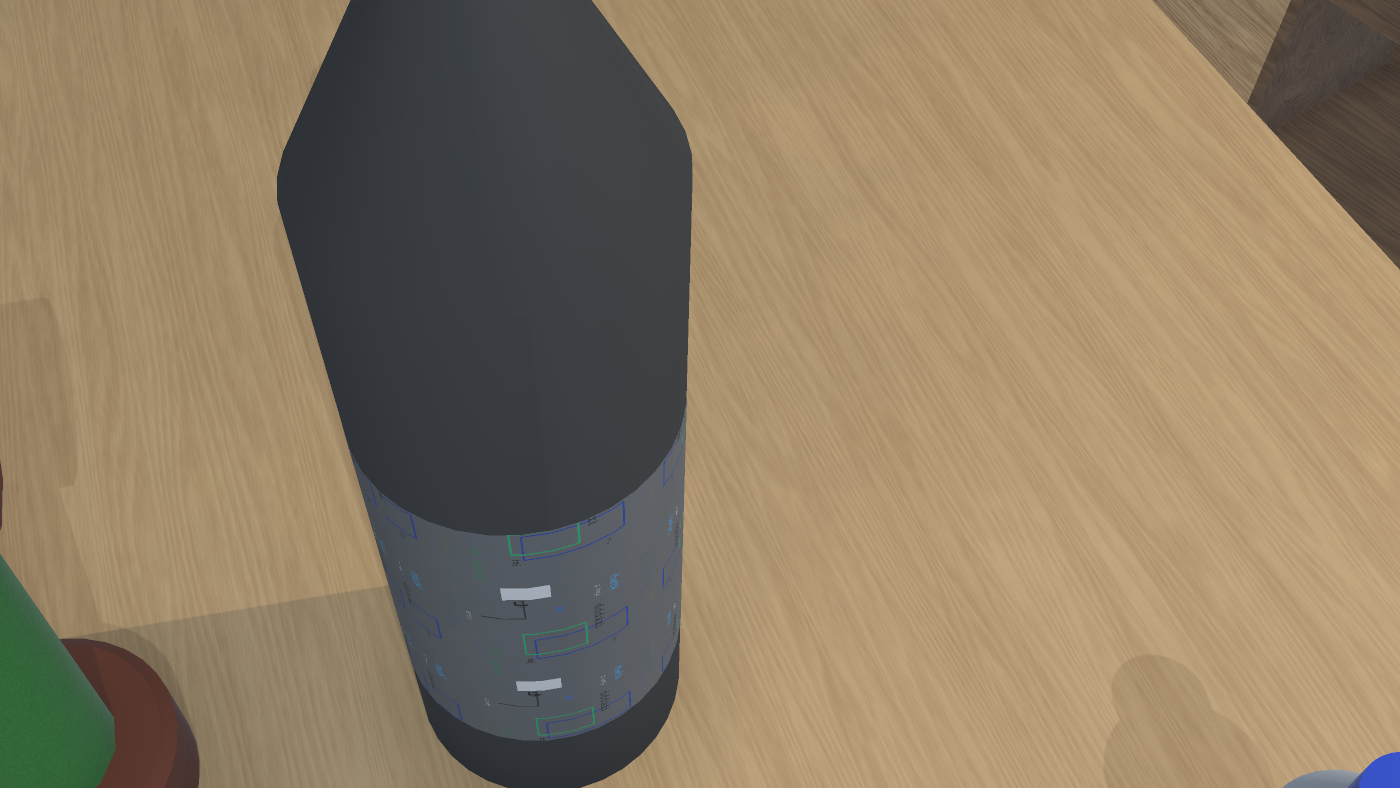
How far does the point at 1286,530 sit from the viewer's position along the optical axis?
52.7cm

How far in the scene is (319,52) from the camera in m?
0.684

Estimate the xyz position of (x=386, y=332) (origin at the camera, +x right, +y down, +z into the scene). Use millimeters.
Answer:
(-63, -12, 282)

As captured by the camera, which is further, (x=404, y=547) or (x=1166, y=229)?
(x=1166, y=229)

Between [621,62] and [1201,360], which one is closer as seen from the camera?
[621,62]

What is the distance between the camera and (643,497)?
13.79 inches

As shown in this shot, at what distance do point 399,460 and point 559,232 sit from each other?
0.079m

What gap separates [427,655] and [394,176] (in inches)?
7.25

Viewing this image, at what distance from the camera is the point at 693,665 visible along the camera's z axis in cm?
48.7

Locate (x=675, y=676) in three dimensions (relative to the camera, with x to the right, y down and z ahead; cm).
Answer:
(-0.8, 9.3, 46.5)

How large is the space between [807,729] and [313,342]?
254 mm

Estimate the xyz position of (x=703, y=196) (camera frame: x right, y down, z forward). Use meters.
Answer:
(0.002, -0.088, 0.629)

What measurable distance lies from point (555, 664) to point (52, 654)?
136 millimetres

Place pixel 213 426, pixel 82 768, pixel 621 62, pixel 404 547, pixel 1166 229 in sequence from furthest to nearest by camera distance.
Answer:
1. pixel 1166 229
2. pixel 213 426
3. pixel 82 768
4. pixel 404 547
5. pixel 621 62

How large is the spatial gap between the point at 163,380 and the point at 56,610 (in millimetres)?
104

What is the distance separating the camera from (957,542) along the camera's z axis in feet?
1.706

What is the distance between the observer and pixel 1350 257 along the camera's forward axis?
61.5 cm

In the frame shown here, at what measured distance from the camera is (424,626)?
1.278 ft

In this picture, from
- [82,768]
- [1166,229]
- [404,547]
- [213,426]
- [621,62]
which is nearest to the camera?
[621,62]

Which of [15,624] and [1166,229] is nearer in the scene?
[15,624]

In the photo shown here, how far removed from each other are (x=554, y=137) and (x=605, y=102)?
1.4 cm

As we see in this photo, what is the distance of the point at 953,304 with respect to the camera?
59.3 centimetres

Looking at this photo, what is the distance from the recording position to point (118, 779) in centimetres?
42.0
